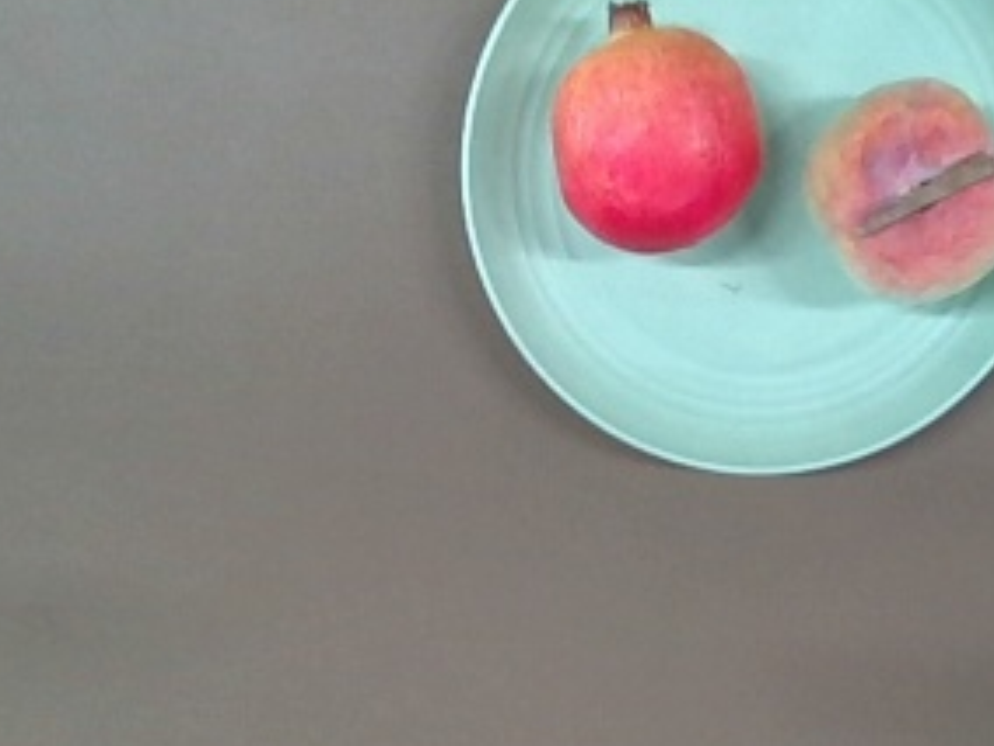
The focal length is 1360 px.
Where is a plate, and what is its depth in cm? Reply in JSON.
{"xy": [736, 355], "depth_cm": 53.9}
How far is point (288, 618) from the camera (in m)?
0.584
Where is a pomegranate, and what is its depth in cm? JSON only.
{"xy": [659, 134], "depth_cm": 45.9}
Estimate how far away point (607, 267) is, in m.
0.532
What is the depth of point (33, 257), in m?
0.553
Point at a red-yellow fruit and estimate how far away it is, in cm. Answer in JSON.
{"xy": [915, 187], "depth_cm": 46.5}
